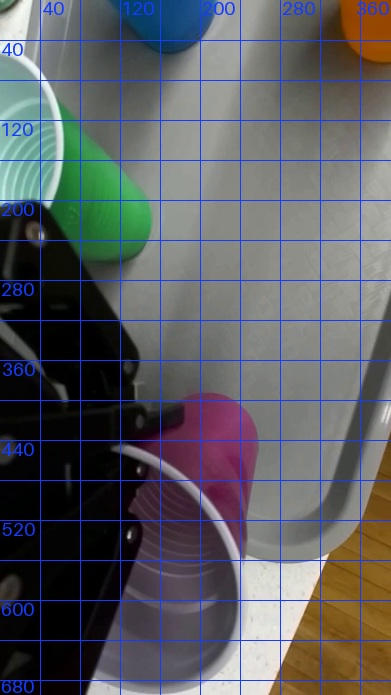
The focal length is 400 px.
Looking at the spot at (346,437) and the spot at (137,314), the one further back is the spot at (137,314).
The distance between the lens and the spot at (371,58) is 22.9 centimeters.
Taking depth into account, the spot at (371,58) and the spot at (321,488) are 26.0 centimeters apart.
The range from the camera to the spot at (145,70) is 27.4 centimeters.
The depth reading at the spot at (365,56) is 22.9 centimeters.
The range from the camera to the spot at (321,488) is 25.5 centimeters.
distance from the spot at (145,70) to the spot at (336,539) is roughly 33.2 centimeters
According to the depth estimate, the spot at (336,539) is 24.0 centimeters from the camera.
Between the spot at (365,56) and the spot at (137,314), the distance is 21.0 centimeters.
